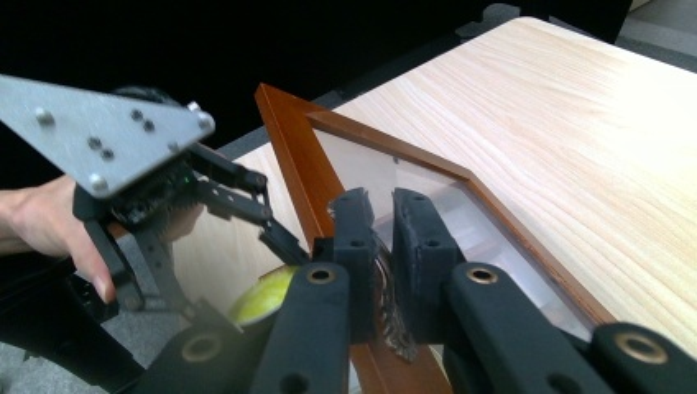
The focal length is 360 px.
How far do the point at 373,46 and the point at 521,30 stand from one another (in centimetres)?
49.7

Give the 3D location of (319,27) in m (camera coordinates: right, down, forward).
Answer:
(-0.068, -0.411, 0.862)

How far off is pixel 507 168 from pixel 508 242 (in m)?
0.121

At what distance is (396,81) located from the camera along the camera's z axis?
52.7 cm

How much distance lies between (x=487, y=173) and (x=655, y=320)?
0.181 m

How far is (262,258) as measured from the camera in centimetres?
38.1

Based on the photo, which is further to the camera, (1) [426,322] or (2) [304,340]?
(1) [426,322]

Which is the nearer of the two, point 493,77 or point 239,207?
point 239,207

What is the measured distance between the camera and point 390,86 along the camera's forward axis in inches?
20.62

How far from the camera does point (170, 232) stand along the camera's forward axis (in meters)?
0.220

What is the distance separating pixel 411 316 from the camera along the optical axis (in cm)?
8.3

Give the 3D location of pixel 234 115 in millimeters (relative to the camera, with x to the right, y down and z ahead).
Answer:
(-279, -199, 877)

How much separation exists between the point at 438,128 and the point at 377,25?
60.8 cm

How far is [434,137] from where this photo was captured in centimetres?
43.1

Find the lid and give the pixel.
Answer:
[329, 140]

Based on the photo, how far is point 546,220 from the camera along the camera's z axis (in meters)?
0.320

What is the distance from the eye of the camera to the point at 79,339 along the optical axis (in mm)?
423

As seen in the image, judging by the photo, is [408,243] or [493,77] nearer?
[408,243]
